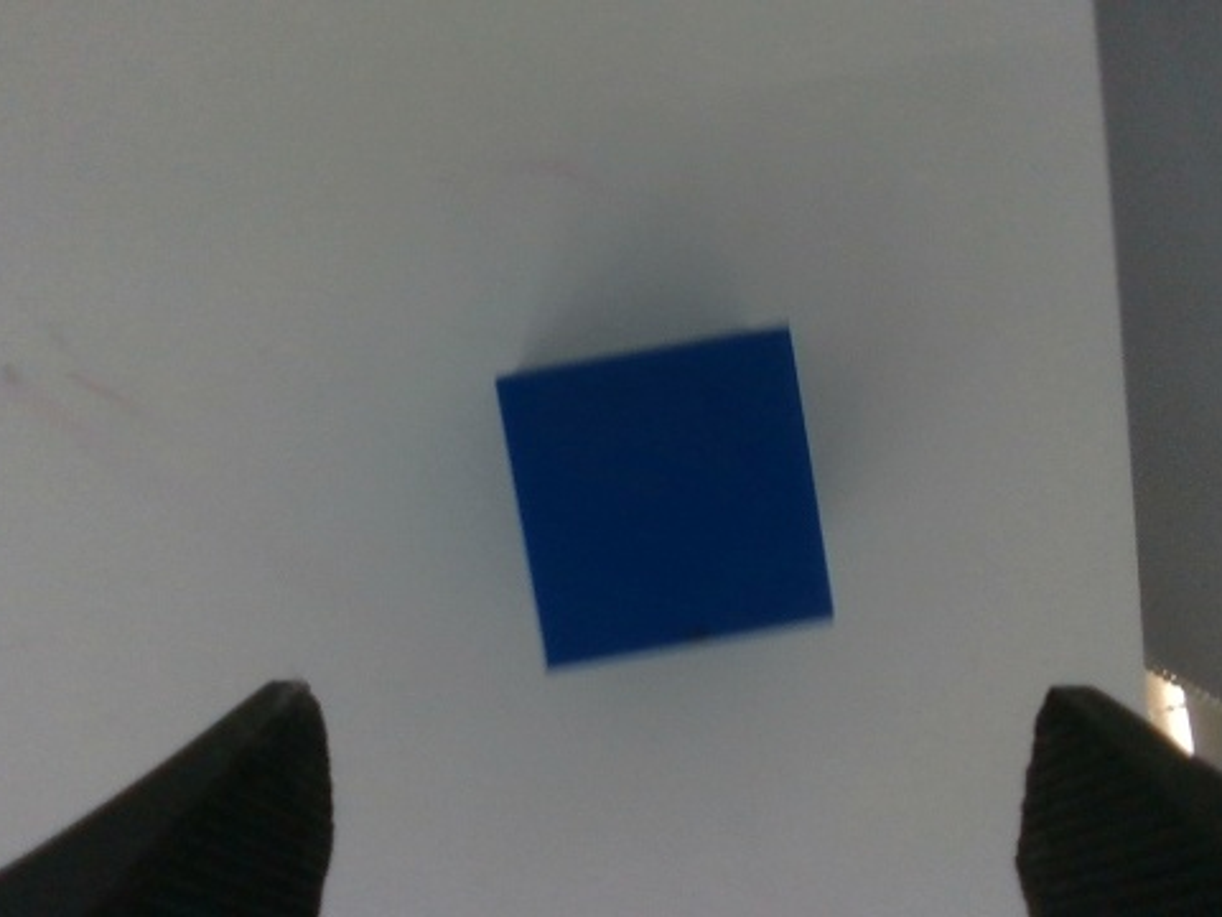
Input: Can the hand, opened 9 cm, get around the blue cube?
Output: Yes.
